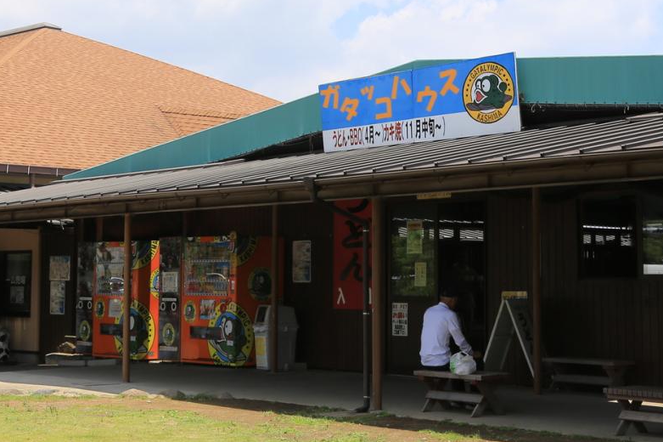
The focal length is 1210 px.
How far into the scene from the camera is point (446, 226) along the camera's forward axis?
1750cm

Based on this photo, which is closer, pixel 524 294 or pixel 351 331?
pixel 524 294

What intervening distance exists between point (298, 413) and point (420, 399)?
189cm

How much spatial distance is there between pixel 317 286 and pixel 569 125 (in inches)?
232

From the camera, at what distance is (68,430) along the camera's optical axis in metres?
12.5

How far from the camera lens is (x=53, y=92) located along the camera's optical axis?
29.1 metres

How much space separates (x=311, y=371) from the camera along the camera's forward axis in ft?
64.1

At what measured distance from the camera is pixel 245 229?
20.5 meters

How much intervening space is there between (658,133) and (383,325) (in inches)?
300

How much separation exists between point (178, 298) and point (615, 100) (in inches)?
346

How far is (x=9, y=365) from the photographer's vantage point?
72.3 feet

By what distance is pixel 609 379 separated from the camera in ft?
46.8

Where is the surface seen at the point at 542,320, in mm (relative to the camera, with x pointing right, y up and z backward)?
(2728, -1274, -15858)

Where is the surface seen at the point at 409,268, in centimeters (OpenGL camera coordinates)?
(116, -69, -1813)

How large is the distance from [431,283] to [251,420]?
16.7 feet

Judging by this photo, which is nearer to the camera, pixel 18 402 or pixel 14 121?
pixel 18 402

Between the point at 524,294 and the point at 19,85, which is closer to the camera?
the point at 524,294

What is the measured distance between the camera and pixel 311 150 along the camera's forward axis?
19.4 metres

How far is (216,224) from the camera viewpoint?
69.1 ft

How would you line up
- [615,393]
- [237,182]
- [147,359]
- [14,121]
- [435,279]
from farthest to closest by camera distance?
[14,121] → [147,359] → [435,279] → [237,182] → [615,393]

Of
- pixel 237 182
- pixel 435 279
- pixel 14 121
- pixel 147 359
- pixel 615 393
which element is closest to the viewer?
pixel 615 393

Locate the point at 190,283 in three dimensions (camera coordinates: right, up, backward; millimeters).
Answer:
(-2368, -1040, -20472)

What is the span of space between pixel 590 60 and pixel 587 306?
10.2ft
